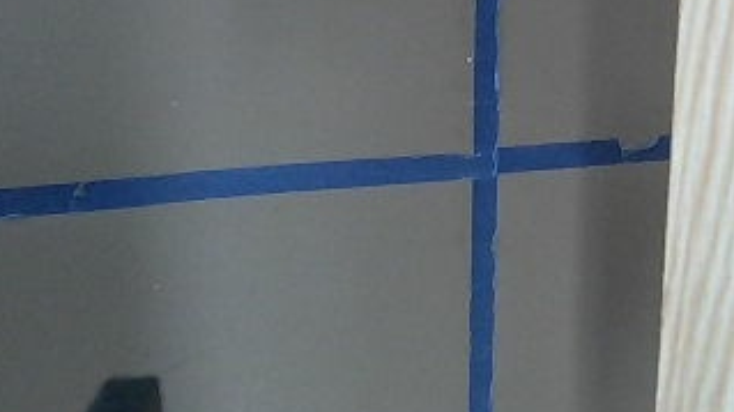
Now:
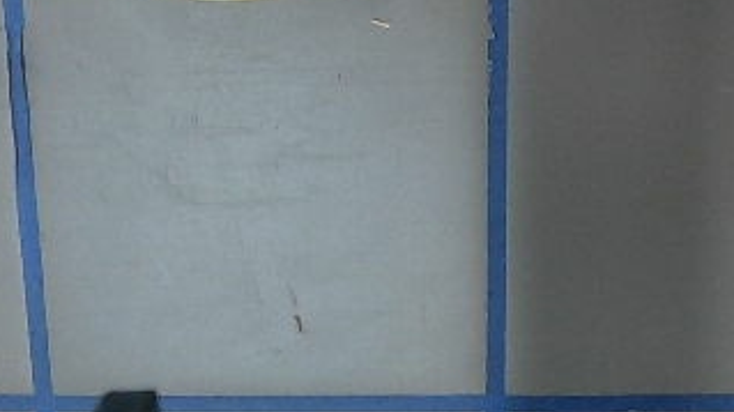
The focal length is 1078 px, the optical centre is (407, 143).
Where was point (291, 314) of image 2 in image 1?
out of view
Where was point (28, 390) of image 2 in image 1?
out of view
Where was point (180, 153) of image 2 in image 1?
out of view
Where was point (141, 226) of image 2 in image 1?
out of view
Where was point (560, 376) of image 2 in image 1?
out of view
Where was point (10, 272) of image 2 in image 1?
out of view
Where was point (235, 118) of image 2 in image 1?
out of view
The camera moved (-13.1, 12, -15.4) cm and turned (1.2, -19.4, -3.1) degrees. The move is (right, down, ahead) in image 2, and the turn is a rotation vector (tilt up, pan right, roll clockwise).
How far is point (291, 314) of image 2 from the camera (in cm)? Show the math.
Same point in image 1: out of view, so can't triangulate
Estimated depth ≈ 56.0 cm
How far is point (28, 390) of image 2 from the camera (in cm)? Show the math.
Same point in image 1: out of view, so can't triangulate
Estimated depth ≈ 57.3 cm
